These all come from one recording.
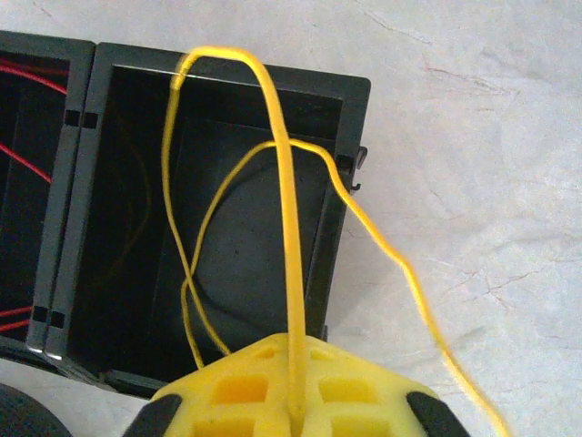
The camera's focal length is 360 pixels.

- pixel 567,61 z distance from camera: 0.201m
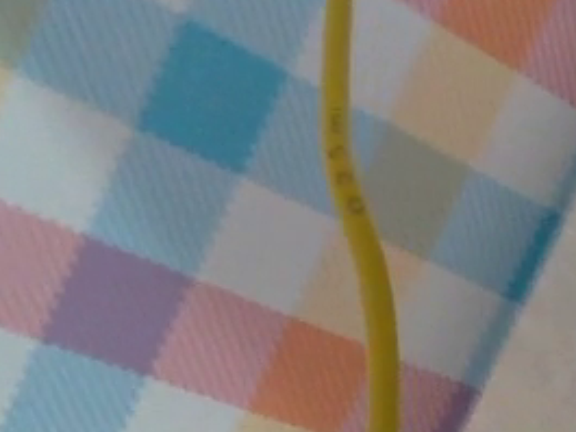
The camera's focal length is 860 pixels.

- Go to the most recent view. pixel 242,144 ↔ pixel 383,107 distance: 0.118m
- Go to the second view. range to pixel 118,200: 0.648m
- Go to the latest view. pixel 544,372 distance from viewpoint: 0.633m
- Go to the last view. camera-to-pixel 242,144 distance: 0.663m
